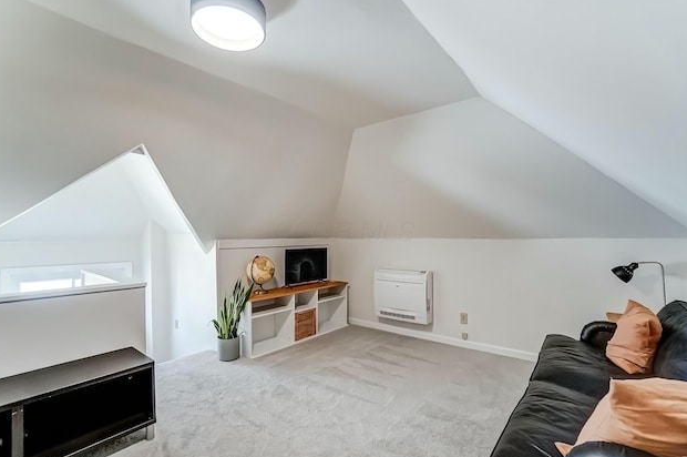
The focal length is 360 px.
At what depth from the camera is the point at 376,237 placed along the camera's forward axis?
4.87 metres

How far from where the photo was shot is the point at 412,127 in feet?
10.8

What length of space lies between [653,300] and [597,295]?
0.41 meters

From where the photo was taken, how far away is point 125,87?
88.8 inches

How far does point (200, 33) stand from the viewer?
169 cm

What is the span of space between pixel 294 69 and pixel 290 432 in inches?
95.3

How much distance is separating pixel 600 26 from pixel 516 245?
11.2 ft

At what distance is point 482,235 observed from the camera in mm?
4011

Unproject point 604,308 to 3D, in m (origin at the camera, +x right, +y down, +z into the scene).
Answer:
(2.49, 0.77, 3.38)

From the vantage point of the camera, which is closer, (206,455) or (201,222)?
(206,455)

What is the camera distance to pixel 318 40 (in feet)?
6.54

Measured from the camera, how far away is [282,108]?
2.97 metres

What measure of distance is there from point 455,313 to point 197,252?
3117 mm

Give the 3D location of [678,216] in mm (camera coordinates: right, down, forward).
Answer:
(2493, -86, 2640)

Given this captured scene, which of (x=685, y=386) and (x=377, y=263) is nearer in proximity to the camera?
(x=685, y=386)

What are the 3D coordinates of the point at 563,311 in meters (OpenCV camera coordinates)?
(2.22, 0.83, 3.58)

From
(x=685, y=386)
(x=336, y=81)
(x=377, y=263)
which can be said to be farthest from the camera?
(x=377, y=263)

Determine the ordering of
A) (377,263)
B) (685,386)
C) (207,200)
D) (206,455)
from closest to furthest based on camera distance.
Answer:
(685,386) < (206,455) < (207,200) < (377,263)

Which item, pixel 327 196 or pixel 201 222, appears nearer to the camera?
pixel 201 222

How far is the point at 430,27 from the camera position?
1681 millimetres

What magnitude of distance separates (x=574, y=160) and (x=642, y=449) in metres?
2.35

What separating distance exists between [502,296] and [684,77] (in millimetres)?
3510

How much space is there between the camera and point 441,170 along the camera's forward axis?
11.4 feet
